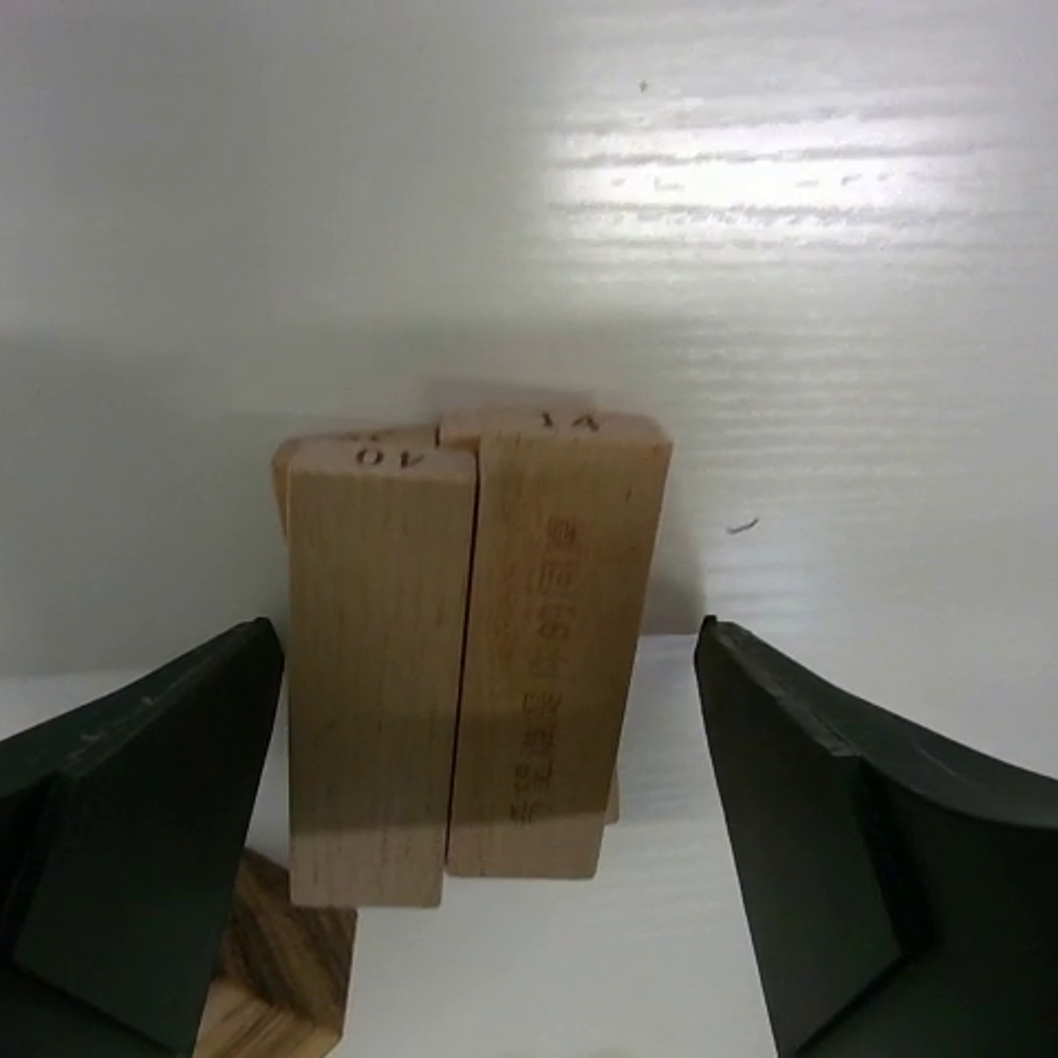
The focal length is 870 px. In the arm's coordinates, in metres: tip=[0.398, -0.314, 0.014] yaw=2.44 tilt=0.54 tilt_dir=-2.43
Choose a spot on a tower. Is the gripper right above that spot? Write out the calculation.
Tower: pixel (477, 649)
Going straight down, the gripper lands at: (482, 637)
Gap right in the picture ≈ -0.002 m
Gap up in the picture ≈ 0.010 m
Picture right, in the arm's axes = (cos(yaw), sin(yaw)) = (cos(2.44), sin(2.44)) = (-0.764, 0.645)
Picture up, in the arm's axes = (-sin(yaw), cos(yaw)) = (-0.645, -0.764)
Move = gap right × picture right + gap up × picture up = -0.002 × (-0.764, 0.645) + 0.010 × (-0.645, -0.764) = (-0.005, -0.009) m
Goal = tip + move = (0.398, -0.314) + (-0.005, -0.009) = (0.393, -0.323) m
Length of the move = √((-0.005)² + (-0.009)²) = 0.010 m
Lined up (within 0.02 m)? 0.010 < 0.02, so yes
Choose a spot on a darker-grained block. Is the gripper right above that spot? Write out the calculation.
Darker-grained block: pixel (283, 973)
Going straight down, the gripper lands at: (482, 637)
Gap right in the picture ≈ -0.038 m
Gap up in the picture ≈ -0.058 m
Picture right, in the arm's axes = (cos(yaw), sin(yaw)) = (cos(2.44), sin(2.44)) = (-0.764, 0.645)
Picture up, in the arm's axes = (-sin(yaw), cos(yaw)) = (-0.645, -0.764)
Move = gap right × picture right + gap up × picture up = -0.038 × (-0.764, 0.645) + (-0.058) × (-0.645, -0.764) = (0.066, 0.020) m
Goal = tip + move = (0.398, -0.314) + (0.066, 0.020) = (0.464, -0.294) m
Length of the move = √(0.066² + 0.020²) = 0.069 m
Lined up (within 0.02 m)? 0.069 ≥ 0.02, so no
